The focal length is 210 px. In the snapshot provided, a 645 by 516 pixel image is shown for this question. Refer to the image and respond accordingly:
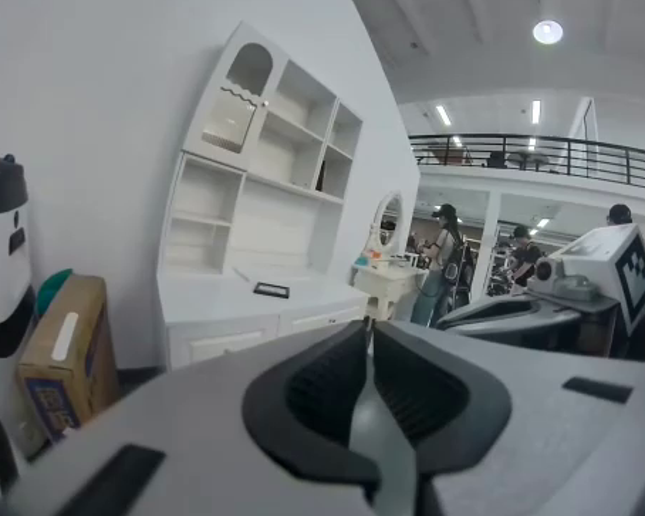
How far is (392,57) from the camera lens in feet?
11.30

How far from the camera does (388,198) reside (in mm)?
2250

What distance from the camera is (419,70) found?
3418 millimetres

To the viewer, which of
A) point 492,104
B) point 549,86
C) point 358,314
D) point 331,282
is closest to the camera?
point 358,314

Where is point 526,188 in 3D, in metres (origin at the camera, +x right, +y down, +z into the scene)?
(4.146, -1.312, 3.007)

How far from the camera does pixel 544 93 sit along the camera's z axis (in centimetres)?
214.0

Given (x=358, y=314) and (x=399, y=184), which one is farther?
(x=399, y=184)

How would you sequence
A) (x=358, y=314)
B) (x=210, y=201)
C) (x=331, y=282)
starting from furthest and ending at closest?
1. (x=331, y=282)
2. (x=358, y=314)
3. (x=210, y=201)

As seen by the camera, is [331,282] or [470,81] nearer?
[331,282]

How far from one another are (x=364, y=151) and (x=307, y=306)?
155.1 cm

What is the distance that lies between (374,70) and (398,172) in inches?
47.52

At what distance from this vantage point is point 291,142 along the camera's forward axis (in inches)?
51.56

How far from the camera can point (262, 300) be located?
90.8 centimetres

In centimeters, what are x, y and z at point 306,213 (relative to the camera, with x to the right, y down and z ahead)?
(-12.6, -32.3, 158.3)

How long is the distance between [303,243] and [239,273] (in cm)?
59.8

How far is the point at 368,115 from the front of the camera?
1.73 metres

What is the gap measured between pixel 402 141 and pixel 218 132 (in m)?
2.23

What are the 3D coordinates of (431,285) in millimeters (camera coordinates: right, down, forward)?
(1112, 312, 2060)

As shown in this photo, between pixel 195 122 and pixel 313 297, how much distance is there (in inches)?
36.52

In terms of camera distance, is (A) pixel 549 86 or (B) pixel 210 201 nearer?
(B) pixel 210 201

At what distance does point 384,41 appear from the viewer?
3121 mm

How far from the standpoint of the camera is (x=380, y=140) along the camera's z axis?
1.94 meters

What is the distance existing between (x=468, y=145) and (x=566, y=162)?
2.43 m
